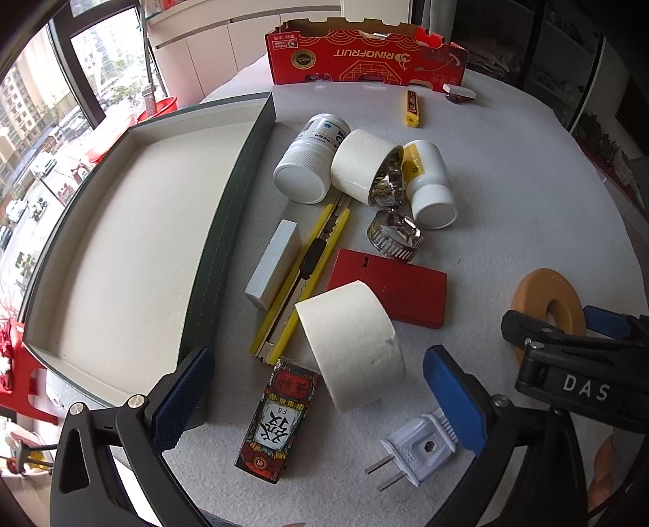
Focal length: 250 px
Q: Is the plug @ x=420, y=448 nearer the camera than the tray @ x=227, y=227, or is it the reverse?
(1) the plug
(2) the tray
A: (1)
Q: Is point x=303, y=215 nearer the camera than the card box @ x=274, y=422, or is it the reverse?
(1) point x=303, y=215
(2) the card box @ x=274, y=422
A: (2)
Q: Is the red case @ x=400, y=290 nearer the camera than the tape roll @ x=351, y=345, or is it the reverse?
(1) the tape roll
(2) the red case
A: (1)
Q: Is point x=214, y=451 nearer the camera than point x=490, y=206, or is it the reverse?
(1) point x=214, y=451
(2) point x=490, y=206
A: (1)
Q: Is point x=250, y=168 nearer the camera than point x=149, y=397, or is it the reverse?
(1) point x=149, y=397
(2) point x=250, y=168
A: (1)
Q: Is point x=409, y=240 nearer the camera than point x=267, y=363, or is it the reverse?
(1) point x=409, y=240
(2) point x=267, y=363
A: (2)
